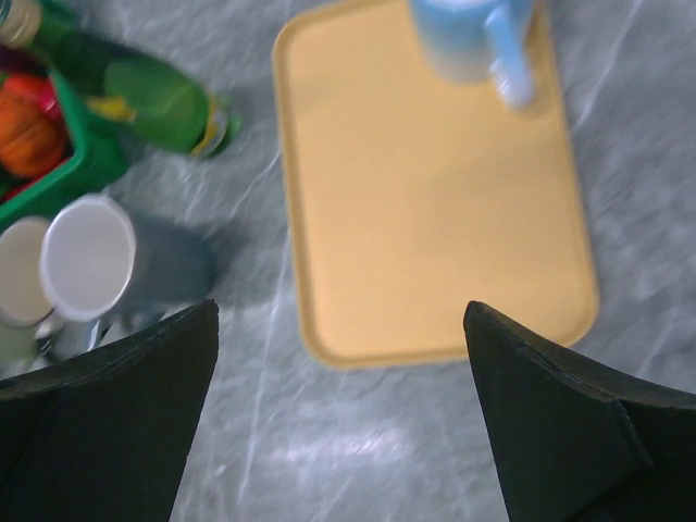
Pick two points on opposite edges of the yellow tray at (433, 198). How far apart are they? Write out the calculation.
Real size ~ 24.6 cm
Edge pixels: (420, 53), (455, 357)
Size in the image = sqrt((455 - 420)**2 + (357 - 53)**2) = 306 px
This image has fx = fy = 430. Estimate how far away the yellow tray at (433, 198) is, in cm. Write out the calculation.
Distance from the camera = focal length * real size / size in the image = 430 * 24.6 / 306 = 34.6 cm
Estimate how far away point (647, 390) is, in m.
0.074
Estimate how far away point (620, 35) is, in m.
0.313
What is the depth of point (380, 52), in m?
0.361
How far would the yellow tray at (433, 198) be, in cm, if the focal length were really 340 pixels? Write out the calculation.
Distance from the camera = focal length * real size / size in the image = 340 * 24.6 / 306 = 27.3 cm
